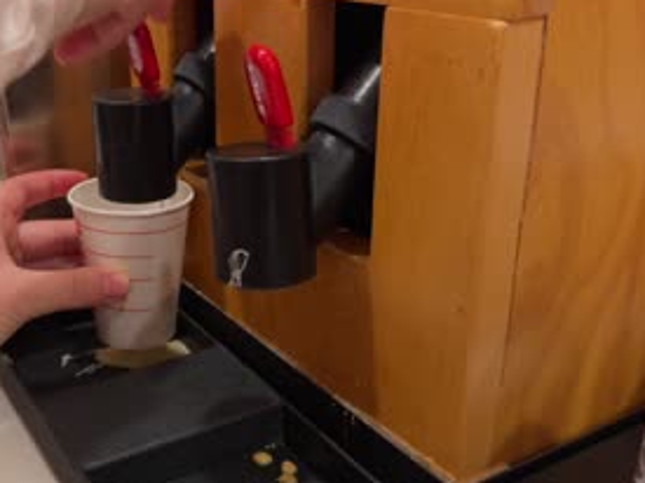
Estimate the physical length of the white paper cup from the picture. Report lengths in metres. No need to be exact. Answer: That's around 0.10m.
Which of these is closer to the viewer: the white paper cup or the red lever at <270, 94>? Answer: The red lever is nearer the lens.
